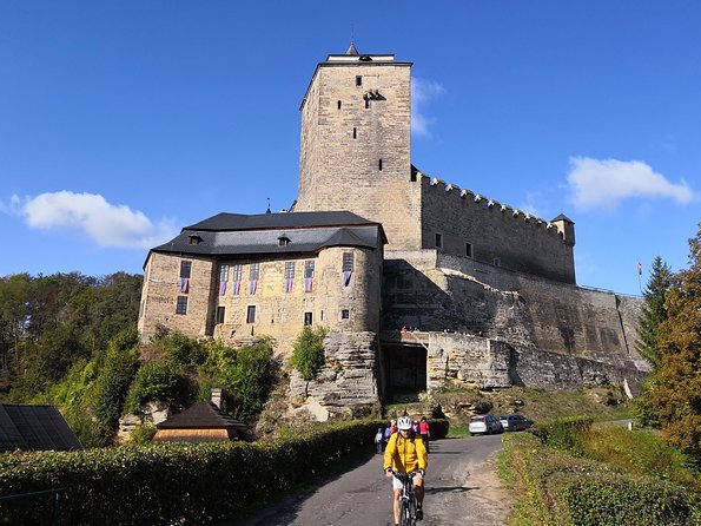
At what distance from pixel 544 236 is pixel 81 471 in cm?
5720

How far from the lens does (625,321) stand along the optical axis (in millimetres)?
59676

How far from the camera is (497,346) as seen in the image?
38.8 m

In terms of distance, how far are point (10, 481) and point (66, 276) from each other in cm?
7970

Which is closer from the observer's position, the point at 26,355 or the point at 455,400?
the point at 455,400

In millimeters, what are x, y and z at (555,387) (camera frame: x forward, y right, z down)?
(41331, 13840, 8388)

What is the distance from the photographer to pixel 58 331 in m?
60.1

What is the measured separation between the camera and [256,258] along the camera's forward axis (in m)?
40.4

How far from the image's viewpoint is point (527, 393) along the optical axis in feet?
123

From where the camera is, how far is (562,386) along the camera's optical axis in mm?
41814

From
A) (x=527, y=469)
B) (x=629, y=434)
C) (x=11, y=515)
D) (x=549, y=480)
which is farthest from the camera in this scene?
(x=629, y=434)

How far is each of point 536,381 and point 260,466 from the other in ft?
103

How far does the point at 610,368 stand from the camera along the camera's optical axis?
45898 mm

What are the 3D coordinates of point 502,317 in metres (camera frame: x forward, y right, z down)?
(48.13, 11.92, 4.29)

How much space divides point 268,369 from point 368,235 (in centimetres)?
1042

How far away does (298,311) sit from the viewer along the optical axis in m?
38.3

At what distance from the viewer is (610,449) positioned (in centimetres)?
1609

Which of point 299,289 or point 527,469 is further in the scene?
point 299,289

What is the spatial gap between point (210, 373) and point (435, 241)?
72.3 ft

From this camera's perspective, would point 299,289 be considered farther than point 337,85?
No

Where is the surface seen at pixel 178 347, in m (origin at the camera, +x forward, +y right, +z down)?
(37.04, -10.23, 5.01)

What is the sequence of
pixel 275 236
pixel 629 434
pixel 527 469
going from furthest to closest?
pixel 275 236
pixel 629 434
pixel 527 469

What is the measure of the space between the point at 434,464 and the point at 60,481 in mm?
11654
